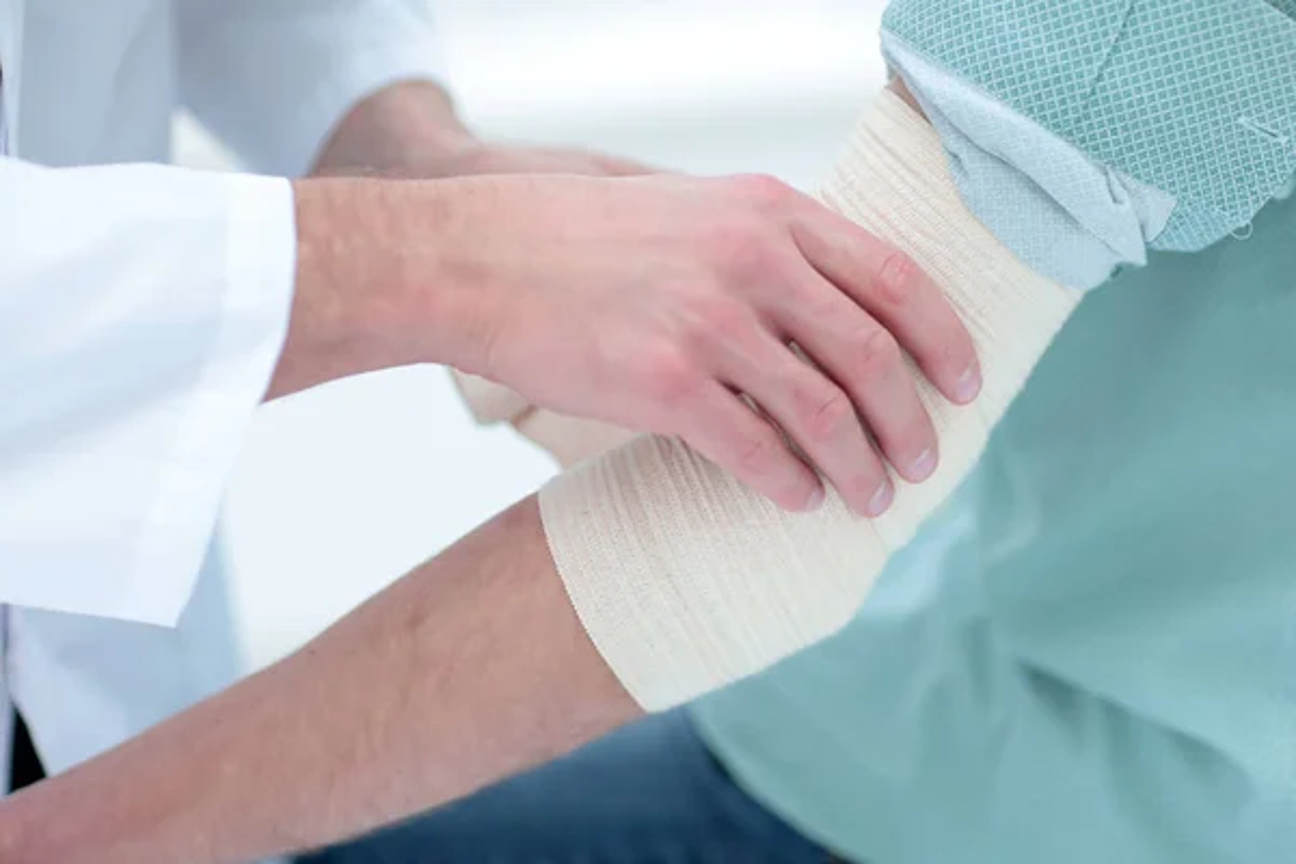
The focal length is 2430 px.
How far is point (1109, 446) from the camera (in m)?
0.891
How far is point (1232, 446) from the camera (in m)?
0.842
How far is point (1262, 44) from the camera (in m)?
0.761
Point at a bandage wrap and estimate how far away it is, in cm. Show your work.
Position in the image: (748, 556)
Endpoints: (618, 677), (981, 227)
Size in the image = sqrt((981 - 618)^2 + (677 - 227)^2) = 578 px
Actual size: about 19.5 cm
Distance from the camera = focal length * actual size / size in the image = 2430 * 19.5 / 578 = 82.0 cm
